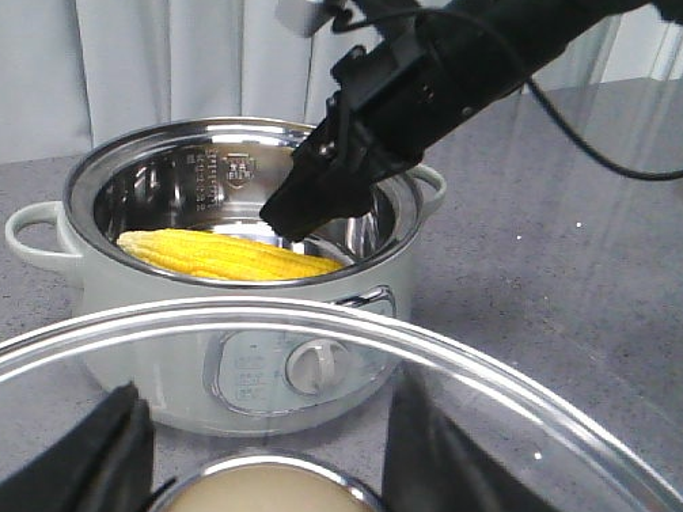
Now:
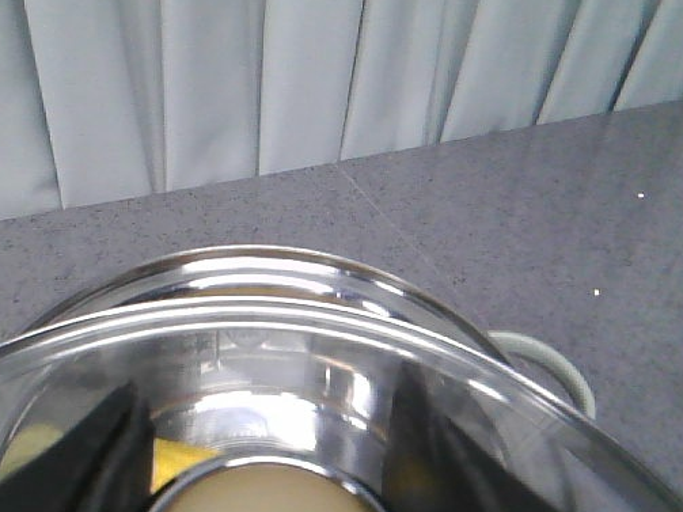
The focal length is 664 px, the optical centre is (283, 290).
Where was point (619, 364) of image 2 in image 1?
[503, 235]
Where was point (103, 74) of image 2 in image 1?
[127, 44]
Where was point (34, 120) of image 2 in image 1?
[77, 79]
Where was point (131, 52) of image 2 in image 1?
[147, 29]
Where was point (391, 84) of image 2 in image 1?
hidden
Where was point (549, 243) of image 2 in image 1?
[461, 171]
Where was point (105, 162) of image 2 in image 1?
[126, 115]
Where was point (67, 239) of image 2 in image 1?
hidden
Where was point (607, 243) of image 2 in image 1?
[505, 171]
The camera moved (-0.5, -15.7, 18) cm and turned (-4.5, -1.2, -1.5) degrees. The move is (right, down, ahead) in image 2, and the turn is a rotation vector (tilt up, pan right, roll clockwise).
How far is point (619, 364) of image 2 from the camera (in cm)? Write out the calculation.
Match in image 1: (503, 235)
Lens distortion: small
Without the rotation = (503, 235) rotated by (4.5, 1.2, 1.5) degrees = (523, 188)
Parallax in y = 188 - 364 = -176 px
Pixels from centre = 188 - 290 = -102 px
Depth = (focal length * move down - pixels from centre * move ahead) / parallax = (664 * (-15.7) - (-102) * 18) / (-176) = (-10424.8 - (-1836)) / (-176) = -8588.8 / (-176) = 48.8 cm
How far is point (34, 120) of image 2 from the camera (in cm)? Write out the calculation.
Match in image 1: (77, 79)
Lens distortion: small
Without the rotation = (77, 79) rotated by (4.5, 1.2, 1.5) degrees = (93, 16)
Parallax in y = 16 - 120 = -104 px
Pixels from centre = 16 - 290 = -274 px
Depth = (focal length * move down - pixels from centre * move ahead) / parallax = (664 * (-15.7) - (-274) * 18) / (-104) = (-10424.8 - (-4932)) / (-104) = -5492.8 / (-104) = 52.8 cm
